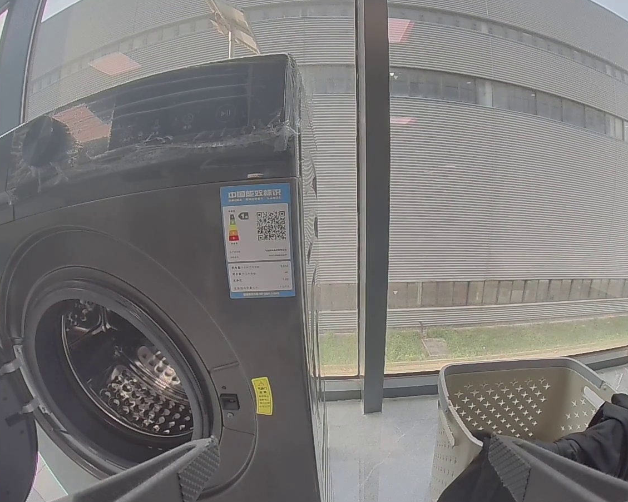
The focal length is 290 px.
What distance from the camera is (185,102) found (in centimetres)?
25.5

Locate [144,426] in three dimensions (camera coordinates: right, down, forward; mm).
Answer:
(-321, 307, 432)

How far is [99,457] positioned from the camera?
0.35m

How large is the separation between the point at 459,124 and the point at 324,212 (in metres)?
0.53

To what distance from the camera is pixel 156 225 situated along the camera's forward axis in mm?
277

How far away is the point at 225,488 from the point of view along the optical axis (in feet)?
1.11

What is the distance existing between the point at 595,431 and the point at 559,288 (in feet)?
2.73

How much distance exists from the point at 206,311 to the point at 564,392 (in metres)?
0.79

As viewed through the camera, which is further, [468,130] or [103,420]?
[468,130]

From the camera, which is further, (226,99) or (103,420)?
(103,420)

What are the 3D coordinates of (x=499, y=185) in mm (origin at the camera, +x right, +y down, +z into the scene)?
(627, -243, 873)

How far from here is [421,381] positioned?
37.68 inches

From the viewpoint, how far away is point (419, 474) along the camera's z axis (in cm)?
59.5

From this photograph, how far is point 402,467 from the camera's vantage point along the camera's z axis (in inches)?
24.76

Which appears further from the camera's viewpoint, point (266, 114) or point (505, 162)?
point (505, 162)

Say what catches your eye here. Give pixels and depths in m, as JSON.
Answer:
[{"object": "basket", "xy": [510, 398], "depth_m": 0.534}, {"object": "drum", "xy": [109, 374], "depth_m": 0.466}]

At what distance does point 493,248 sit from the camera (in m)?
0.91

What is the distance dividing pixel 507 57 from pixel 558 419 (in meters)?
1.15
